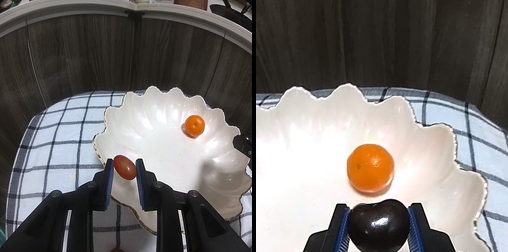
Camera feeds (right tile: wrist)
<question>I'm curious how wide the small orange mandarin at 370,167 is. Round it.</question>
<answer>4 cm</answer>
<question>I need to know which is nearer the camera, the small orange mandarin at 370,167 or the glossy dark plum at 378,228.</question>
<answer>The glossy dark plum</answer>
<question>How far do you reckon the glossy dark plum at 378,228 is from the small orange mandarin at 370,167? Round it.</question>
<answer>12 cm</answer>
